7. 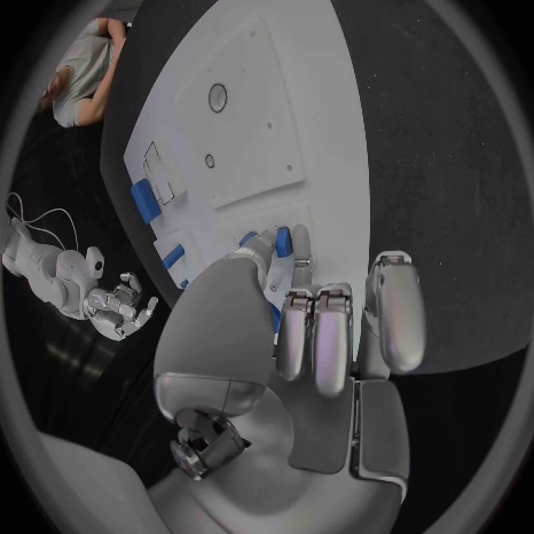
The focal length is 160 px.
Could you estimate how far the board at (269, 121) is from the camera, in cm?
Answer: about 9.5 centimeters
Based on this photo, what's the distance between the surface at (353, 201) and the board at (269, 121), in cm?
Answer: about 8.0 centimeters
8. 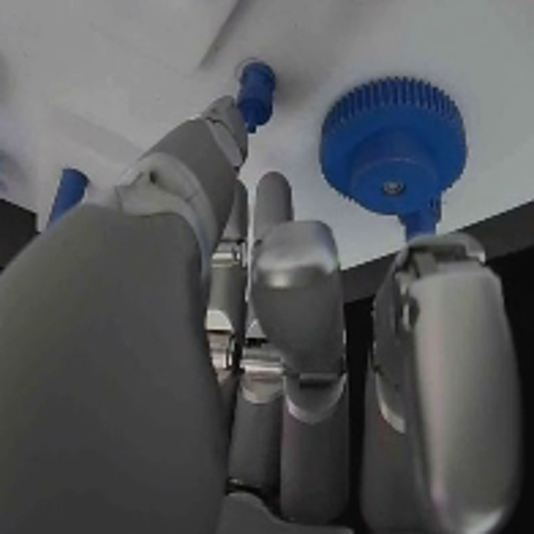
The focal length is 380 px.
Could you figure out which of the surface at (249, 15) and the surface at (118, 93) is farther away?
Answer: the surface at (118, 93)
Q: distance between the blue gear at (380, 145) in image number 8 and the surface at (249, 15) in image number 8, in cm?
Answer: about 5.7 centimeters
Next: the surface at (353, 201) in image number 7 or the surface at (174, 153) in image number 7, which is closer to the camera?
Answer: the surface at (353, 201) in image number 7
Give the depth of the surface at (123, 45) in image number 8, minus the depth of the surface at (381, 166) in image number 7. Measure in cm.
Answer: 3.9 centimeters
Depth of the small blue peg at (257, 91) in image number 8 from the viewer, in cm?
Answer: about 12.3 centimeters
